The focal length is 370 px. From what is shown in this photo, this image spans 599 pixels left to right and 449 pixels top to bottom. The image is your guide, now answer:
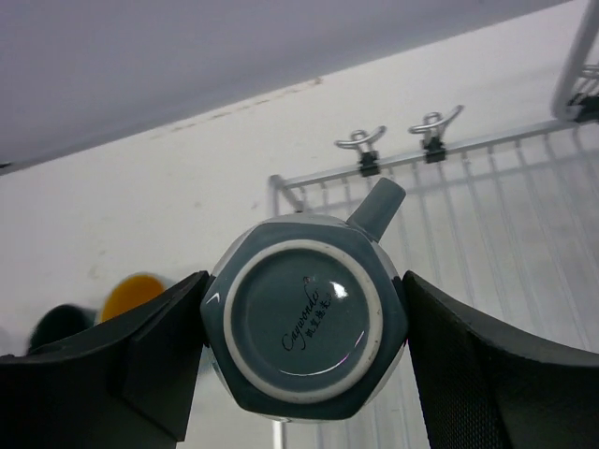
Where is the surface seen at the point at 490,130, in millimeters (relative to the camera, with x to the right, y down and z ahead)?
(204, -111, 404)

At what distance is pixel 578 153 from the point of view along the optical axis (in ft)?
1.20

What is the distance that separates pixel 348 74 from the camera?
50.2cm

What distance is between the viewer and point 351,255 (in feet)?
0.36

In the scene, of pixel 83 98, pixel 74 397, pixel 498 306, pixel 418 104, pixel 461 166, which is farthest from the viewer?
pixel 83 98

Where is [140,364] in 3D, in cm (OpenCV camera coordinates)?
(-3.9, 3.1, 8.5)

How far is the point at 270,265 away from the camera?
108mm

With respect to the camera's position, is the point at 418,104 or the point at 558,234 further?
the point at 418,104

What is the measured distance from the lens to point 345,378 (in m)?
0.10

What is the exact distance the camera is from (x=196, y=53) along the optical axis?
1.677ft

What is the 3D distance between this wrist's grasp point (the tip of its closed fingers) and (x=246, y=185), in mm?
356

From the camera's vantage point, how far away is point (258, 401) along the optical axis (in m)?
0.10

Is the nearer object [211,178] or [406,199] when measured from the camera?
[406,199]

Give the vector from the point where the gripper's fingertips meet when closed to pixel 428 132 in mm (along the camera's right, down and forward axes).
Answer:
(104, -101, 161)

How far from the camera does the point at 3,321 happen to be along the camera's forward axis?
54.4cm

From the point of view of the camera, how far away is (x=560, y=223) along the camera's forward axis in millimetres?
348

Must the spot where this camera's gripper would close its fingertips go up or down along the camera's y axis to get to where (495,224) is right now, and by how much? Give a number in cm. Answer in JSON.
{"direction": "up", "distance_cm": 2.4}

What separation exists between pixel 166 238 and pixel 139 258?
0.151 ft

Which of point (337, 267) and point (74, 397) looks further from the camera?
point (337, 267)

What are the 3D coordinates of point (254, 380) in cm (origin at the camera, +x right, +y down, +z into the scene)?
(-1.5, 4.2, 10.2)

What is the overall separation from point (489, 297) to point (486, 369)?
11.92 inches

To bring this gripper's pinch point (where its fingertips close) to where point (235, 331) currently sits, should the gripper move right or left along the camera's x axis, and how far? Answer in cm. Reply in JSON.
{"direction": "left", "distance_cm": 1.9}

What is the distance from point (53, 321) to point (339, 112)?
1.385ft

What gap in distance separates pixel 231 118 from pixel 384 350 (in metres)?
0.50

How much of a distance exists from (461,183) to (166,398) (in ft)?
1.21

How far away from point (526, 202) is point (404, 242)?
0.411ft

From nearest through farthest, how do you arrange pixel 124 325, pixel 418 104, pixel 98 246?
pixel 124 325
pixel 418 104
pixel 98 246
